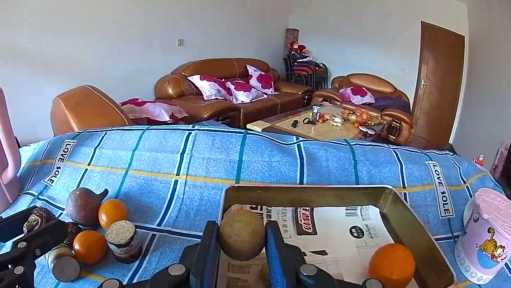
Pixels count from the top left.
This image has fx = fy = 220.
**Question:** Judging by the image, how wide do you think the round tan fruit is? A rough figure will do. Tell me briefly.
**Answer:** Somewhere near 24 mm.

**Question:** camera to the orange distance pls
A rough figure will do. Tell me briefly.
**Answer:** Estimated at 139 mm.

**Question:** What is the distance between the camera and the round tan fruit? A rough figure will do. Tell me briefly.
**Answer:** Estimated at 106 mm.

